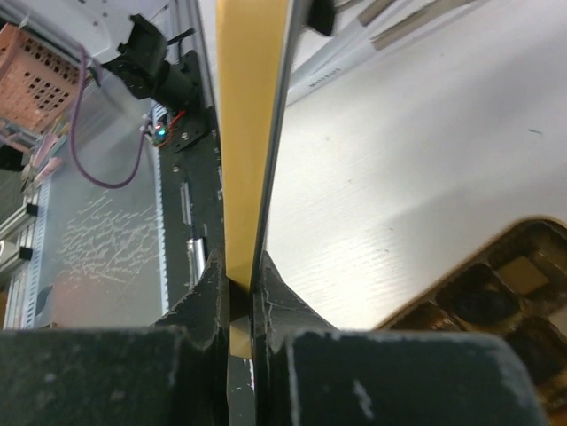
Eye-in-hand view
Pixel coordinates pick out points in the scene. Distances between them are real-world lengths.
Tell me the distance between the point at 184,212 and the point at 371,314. 29.4 centimetres
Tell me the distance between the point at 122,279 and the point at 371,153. 39.7 centimetres
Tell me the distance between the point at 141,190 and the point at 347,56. 36.7 centimetres
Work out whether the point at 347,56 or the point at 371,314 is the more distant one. the point at 347,56
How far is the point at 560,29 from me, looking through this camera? 34.6 centimetres
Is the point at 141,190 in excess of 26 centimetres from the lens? yes
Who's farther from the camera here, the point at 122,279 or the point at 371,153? the point at 122,279
